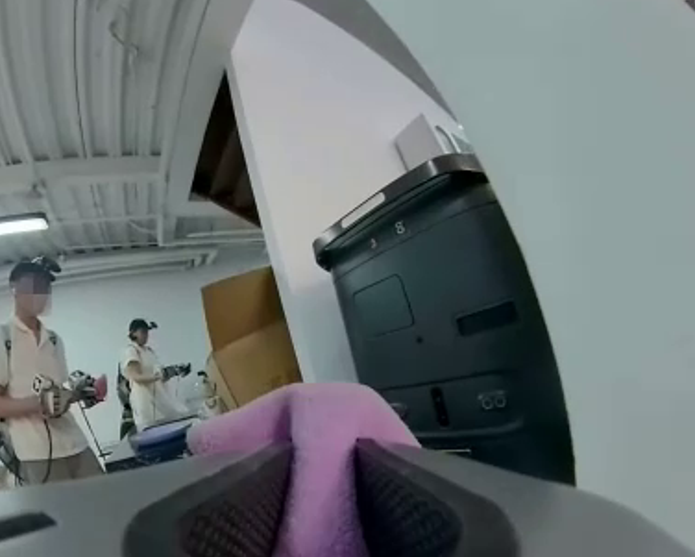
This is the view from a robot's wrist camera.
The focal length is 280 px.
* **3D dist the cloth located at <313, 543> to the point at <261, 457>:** 4.1 centimetres
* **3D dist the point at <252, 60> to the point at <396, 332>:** 162.5 centimetres
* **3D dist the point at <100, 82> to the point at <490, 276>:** 228.8 centimetres
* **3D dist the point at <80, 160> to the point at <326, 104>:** 195.8 centimetres
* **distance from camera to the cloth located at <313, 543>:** 7.8 centimetres
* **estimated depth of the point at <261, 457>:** 8.1 centimetres
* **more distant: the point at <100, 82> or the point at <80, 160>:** the point at <80, 160>
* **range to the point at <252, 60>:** 129.8 centimetres
